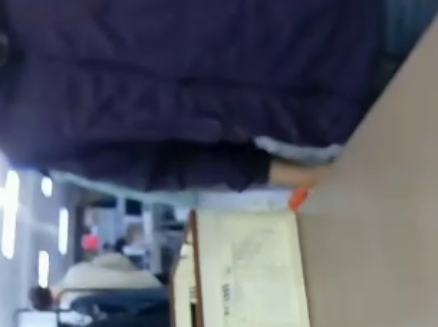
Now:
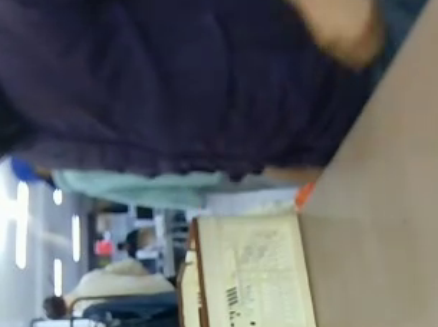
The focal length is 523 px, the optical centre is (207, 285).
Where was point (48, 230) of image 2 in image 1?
[36, 219]
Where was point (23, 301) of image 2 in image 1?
[8, 291]
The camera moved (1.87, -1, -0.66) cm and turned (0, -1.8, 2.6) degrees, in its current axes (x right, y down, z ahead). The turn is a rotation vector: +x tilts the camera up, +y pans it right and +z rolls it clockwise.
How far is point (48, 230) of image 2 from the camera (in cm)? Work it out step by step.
Same point in image 1: (36, 219)
Lens distortion: too large to triangulate
Depth by eye ≈ 392.4 cm
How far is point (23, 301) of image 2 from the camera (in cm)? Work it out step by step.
Same point in image 1: (8, 291)
Lens distortion: too large to triangulate
Depth by eye ≈ 347.9 cm
